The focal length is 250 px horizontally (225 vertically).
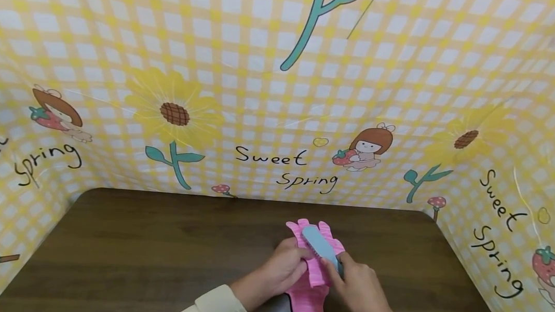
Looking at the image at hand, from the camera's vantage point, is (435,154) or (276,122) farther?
(435,154)

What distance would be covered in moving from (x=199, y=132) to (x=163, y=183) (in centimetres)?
22.1

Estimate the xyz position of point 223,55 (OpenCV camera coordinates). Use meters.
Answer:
(-0.080, -0.166, 0.380)

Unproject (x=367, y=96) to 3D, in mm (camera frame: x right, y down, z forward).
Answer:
(160, -119, 457)

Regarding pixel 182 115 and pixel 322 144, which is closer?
pixel 182 115

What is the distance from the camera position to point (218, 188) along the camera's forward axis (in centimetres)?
66.8

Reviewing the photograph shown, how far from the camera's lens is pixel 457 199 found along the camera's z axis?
702 mm

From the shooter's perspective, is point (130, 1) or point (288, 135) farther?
point (288, 135)

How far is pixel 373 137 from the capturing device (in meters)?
0.545

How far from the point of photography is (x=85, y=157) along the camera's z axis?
59.9cm

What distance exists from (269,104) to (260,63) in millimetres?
84

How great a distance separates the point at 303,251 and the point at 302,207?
0.953 feet

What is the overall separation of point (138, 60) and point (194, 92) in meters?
0.099

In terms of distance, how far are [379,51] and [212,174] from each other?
45.4cm

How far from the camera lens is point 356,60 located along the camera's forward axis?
40.5 cm

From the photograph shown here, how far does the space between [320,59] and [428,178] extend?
0.487m

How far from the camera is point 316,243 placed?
0.490 metres

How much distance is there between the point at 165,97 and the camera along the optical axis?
1.494 feet

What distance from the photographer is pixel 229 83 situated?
1.366 ft

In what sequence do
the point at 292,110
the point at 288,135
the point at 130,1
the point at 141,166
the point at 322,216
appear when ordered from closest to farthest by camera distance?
the point at 130,1 < the point at 292,110 < the point at 288,135 < the point at 141,166 < the point at 322,216

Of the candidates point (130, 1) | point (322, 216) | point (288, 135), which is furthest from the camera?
point (322, 216)

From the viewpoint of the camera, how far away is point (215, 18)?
0.341 meters

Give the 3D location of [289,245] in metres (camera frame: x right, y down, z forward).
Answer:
(0.023, 0.186, 0.473)
